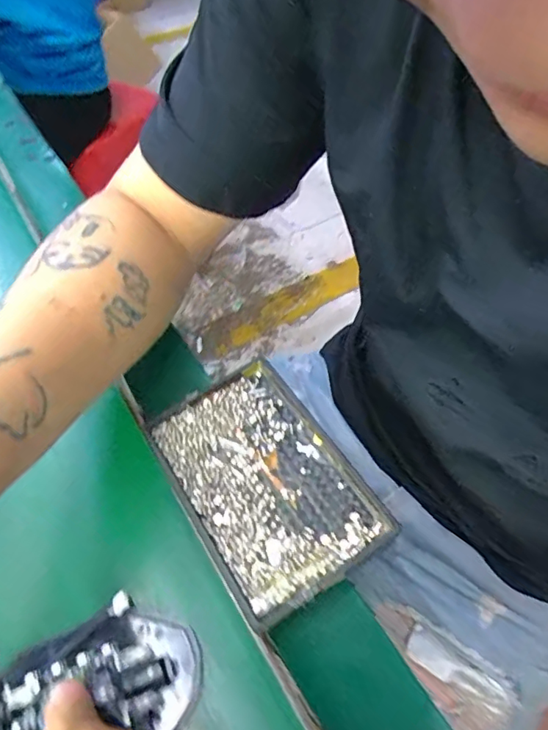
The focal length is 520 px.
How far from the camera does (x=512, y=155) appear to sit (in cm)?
19.8

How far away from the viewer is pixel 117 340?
0.285 metres

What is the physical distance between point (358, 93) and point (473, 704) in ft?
1.362

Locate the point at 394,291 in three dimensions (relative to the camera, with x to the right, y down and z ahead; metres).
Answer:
(0.068, -0.041, 0.292)

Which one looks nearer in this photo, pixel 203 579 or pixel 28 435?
pixel 28 435

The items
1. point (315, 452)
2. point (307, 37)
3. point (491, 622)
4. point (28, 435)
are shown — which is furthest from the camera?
point (491, 622)

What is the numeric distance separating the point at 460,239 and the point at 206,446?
182 millimetres

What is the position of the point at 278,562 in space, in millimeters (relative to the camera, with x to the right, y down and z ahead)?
(3, 104, 274)

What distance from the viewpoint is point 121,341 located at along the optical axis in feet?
0.944

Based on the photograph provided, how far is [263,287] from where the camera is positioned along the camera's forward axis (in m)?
1.512

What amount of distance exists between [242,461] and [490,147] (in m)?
0.205

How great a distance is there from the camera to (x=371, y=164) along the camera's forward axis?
9.65 inches

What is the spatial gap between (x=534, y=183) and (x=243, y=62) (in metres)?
0.165

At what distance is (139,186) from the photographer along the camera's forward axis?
324mm

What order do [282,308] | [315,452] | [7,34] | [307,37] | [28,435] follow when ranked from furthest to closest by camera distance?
[282,308] → [7,34] → [315,452] → [307,37] → [28,435]

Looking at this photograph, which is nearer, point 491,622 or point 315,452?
point 315,452

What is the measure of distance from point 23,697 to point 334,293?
51.22 inches

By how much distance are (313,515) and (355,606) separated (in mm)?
56

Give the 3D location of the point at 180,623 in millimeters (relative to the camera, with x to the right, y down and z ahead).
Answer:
(-48, 133, 269)

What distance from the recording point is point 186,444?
1.038ft

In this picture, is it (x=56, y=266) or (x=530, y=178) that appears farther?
(x=56, y=266)

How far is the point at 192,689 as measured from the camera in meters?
0.255

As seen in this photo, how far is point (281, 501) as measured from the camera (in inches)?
11.53
